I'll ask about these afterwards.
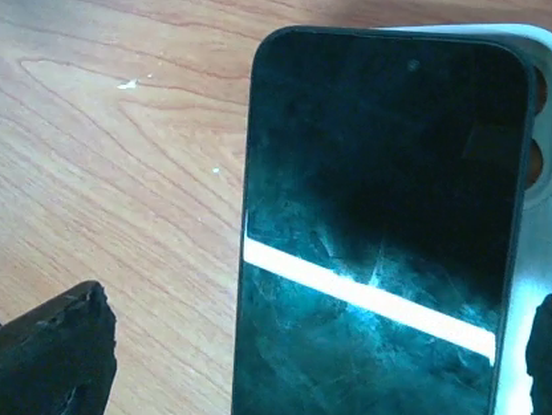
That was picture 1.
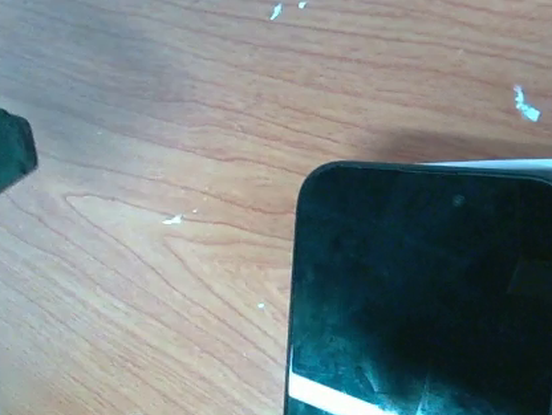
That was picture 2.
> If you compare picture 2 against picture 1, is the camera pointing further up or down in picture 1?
Down
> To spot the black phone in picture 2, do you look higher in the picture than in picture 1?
No
